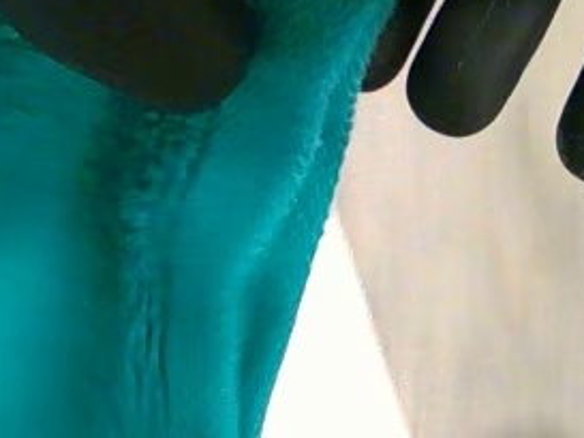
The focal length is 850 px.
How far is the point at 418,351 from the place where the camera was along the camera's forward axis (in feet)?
2.074

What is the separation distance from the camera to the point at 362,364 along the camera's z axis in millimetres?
634

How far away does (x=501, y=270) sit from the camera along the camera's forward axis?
601 millimetres

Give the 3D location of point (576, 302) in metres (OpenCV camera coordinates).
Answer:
(0.199, 0.058, 0.583)

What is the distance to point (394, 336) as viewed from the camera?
2.095 feet

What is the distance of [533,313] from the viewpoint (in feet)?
1.954

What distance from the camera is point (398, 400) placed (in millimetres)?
643

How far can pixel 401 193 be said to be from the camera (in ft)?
2.045

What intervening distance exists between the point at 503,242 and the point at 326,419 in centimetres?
17.8

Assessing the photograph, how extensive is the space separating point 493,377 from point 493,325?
0.038 m

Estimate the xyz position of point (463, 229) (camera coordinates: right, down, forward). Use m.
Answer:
(0.125, 0.007, 0.608)

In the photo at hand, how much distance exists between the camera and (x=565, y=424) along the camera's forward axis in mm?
596

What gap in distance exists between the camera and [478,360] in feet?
2.018

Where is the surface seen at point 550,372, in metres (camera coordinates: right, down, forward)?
(0.184, 0.109, 0.596)
